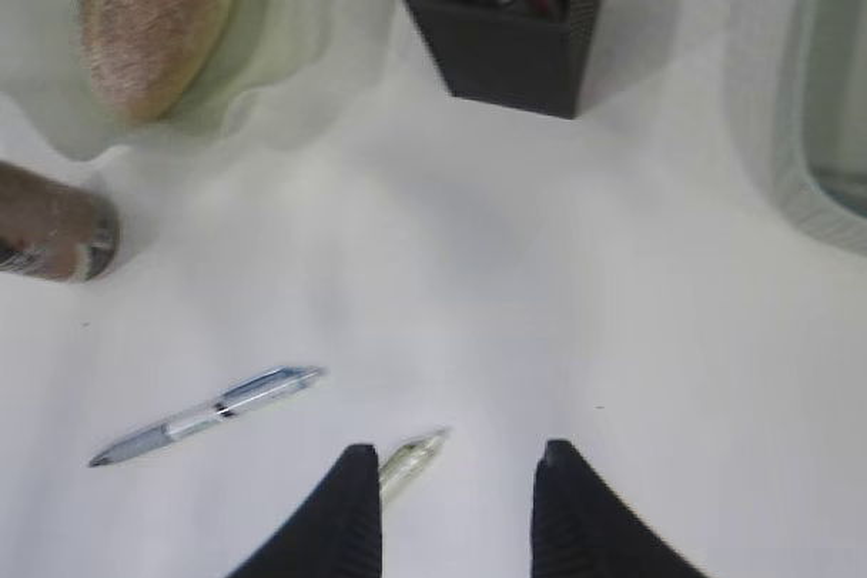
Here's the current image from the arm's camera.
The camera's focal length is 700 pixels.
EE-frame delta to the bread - left by 15.5 centimetres, then up by 4.7 centimetres, then forward by 30.2 centimetres
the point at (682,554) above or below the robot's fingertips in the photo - below
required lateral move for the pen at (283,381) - left
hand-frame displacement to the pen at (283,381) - left by 9.1 centimetres, then down by 12.3 centimetres, then forward by 24.4 centimetres
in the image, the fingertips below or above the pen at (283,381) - below
